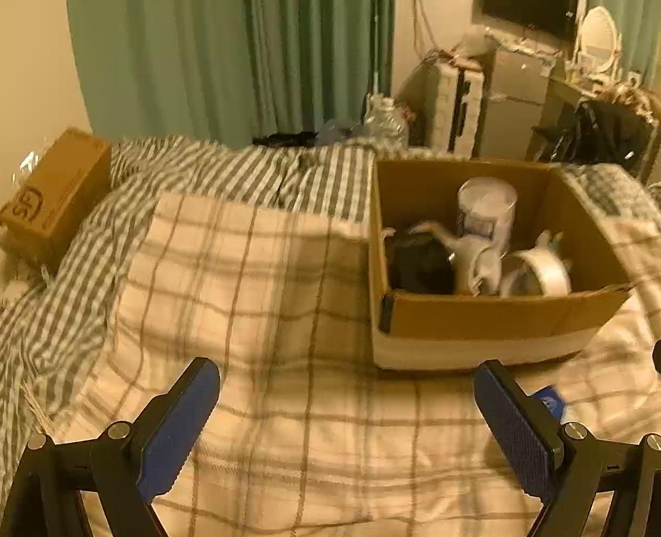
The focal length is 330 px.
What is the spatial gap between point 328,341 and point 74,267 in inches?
12.58

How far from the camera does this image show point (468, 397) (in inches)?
9.83

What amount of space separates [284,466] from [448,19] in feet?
7.56

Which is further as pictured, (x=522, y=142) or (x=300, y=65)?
(x=300, y=65)

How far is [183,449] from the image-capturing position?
0.08 metres

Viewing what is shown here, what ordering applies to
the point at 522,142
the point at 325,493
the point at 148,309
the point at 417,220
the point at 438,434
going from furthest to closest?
1. the point at 522,142
2. the point at 417,220
3. the point at 148,309
4. the point at 438,434
5. the point at 325,493

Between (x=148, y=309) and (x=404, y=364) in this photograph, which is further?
(x=148, y=309)

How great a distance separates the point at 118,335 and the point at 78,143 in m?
0.35

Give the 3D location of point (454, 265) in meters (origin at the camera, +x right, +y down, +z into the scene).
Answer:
(0.105, -0.002, 0.269)

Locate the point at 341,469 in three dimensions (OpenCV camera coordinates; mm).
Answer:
(6, 146, 209)

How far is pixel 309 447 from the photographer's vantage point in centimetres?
22.0

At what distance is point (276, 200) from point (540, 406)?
0.41m

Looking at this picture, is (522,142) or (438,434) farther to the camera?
(522,142)

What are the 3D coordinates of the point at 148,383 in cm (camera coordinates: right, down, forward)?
(-17.4, 10.8, 26.5)

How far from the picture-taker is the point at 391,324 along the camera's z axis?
0.686 ft

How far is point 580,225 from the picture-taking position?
0.847 ft

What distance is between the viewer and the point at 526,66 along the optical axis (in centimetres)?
139.1

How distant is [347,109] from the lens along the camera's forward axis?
82.54 inches

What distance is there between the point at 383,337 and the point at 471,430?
11.9 cm

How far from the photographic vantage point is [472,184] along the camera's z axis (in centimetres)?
31.1

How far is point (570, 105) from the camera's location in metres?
1.47

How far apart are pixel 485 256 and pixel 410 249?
64 mm

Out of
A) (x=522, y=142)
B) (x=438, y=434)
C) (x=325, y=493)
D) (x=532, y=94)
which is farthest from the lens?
(x=522, y=142)
